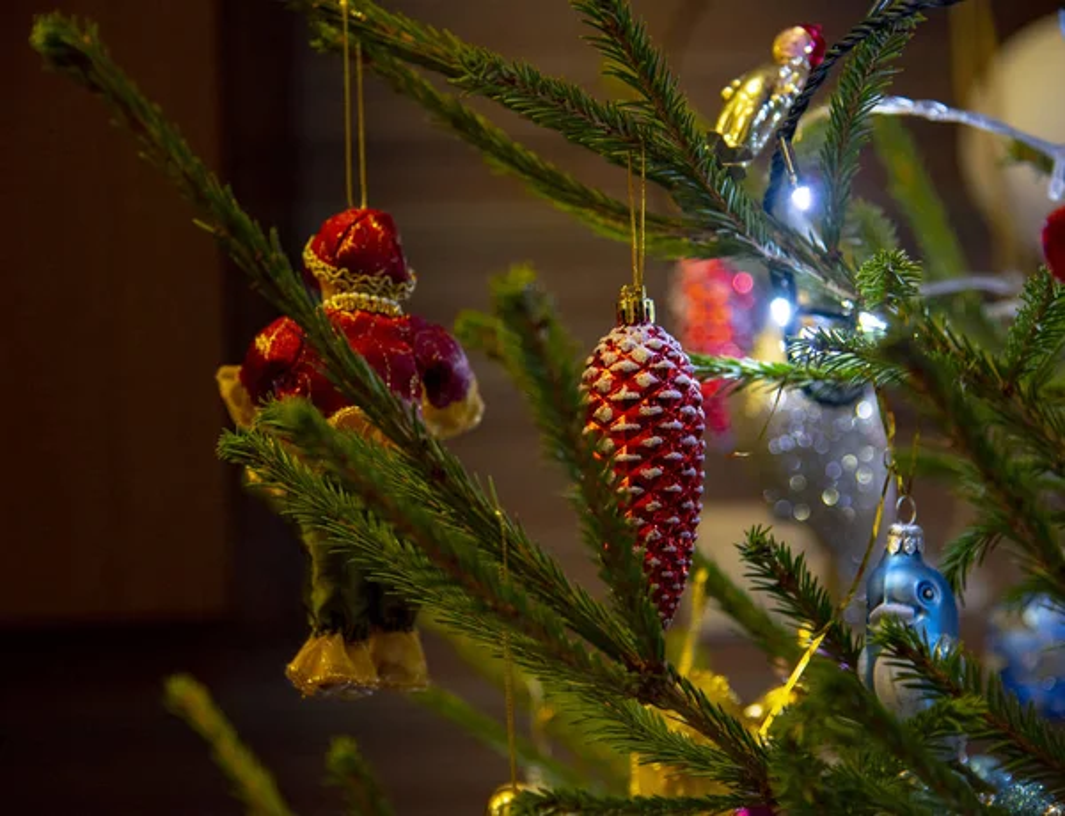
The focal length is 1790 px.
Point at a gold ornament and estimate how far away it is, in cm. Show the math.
Location: (769, 89)
Endpoints: (728, 144), (817, 27)
Span in the image = √((817 − 728)² + (144 − 27)²) = 147 px
True span ≈ 5.4 cm
Distance = focal length × true span / span in the image = 1790 × 5.4 / 147 = 65.8 cm
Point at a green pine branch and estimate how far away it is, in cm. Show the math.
Location: (471, 588)
Endpoints: (231, 433), (764, 784)
Span in the image = √((764 − 231)² + (784 − 433)²) = 638 px
True span ≈ 18.5 cm
Distance = focal length × true span / span in the image = 1790 × 18.5 / 638 = 51.9 cm
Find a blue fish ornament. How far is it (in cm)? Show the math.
Location: (909, 607)
Endpoints: (897, 714), (915, 524)
Span in the image = √((915 − 897)² + (714 − 524)²) = 191 px
True span ≈ 6.4 cm
Distance = focal length × true span / span in the image = 1790 × 6.4 / 191 = 60.0 cm
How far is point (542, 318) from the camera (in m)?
0.45
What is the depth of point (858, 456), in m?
0.93
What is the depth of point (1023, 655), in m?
0.93
